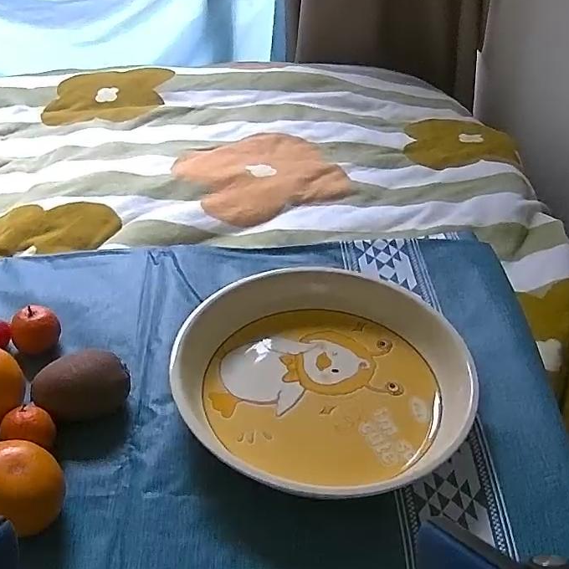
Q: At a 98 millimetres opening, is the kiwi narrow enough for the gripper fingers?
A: yes
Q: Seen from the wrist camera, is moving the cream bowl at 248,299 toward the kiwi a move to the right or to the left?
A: left
